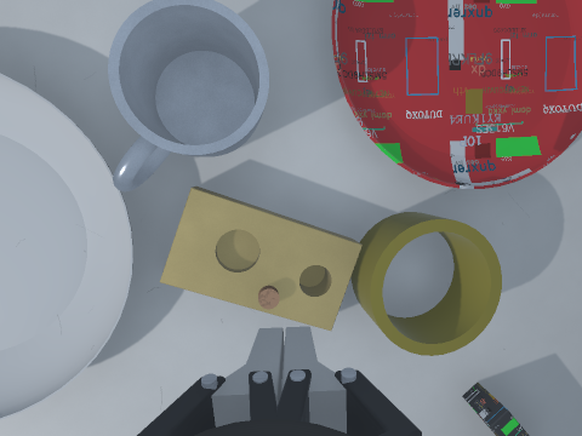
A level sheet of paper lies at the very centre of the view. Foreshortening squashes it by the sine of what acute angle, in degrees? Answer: 81°
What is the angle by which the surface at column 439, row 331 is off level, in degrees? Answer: 90°
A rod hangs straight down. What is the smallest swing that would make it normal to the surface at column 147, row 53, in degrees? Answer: 89°
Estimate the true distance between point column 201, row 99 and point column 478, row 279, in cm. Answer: 23 centimetres
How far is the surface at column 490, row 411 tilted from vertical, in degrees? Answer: 0°
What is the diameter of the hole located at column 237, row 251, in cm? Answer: 3 centimetres
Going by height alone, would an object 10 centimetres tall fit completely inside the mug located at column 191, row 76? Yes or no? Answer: no
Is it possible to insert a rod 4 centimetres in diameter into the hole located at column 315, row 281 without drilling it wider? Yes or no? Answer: no
